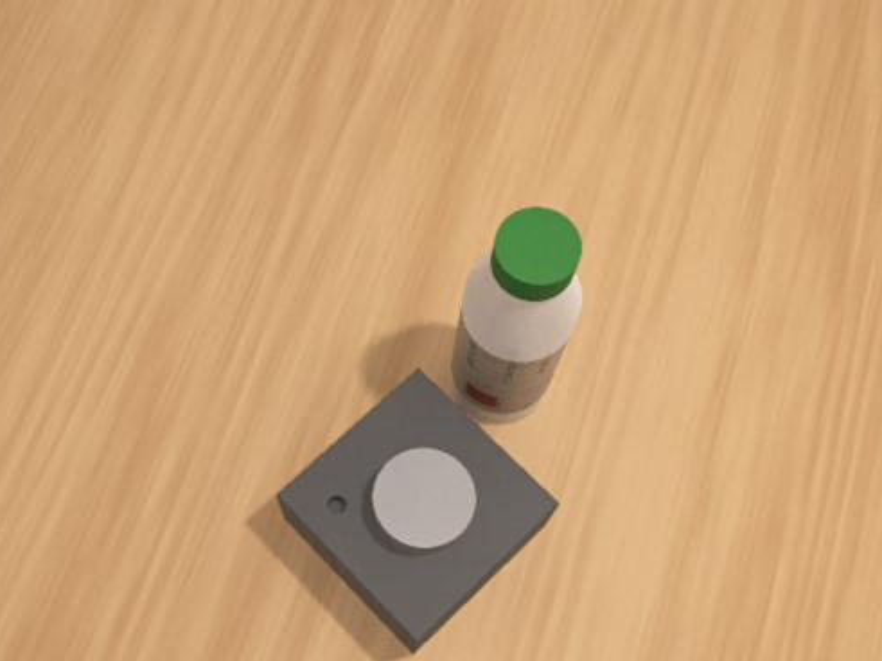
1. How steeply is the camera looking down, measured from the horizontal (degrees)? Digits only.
66
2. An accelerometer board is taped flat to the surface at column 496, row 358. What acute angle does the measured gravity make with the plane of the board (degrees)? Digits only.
0
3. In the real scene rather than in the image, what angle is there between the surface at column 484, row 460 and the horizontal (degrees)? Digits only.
0
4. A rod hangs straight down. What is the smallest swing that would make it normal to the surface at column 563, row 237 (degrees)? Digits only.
0
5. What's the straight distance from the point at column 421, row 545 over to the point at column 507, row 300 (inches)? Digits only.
4
